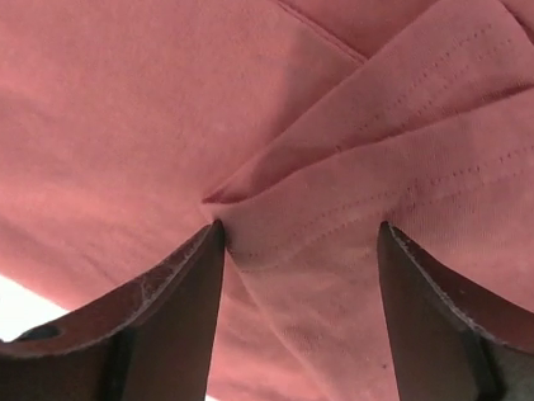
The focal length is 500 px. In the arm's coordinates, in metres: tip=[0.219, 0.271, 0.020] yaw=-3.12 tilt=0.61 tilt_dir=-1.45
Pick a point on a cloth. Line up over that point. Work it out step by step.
Cloth: pixel (303, 53)
Going straight down, the gripper lands at: (300, 235)
Error right in the image ≈ 0.001 m
Error up in the image ≈ 0.053 m
Image right, in the arm's axes = (cos(yaw), sin(yaw)) = (cos(-3.12), sin(-3.12)) = (-1.000, -0.022)
Image up, in the arm's axes = (-sin(yaw), cos(yaw)) = (0.022, -1.000)
Move = error right * image right + error up * image up = 0.001 * (-1.000, -0.022) + 0.053 * (0.022, -1.000) = (0.000, -0.053) m
Target = tip + move = (0.219, 0.271) + (0.000, -0.053) = (0.219, 0.218) m
Distance to move = sqrt(0.000^2 + (-0.053)^2) = 0.053 m
Lined up before the move (within 0.02 m)? 0.053 >= 0.02, so no
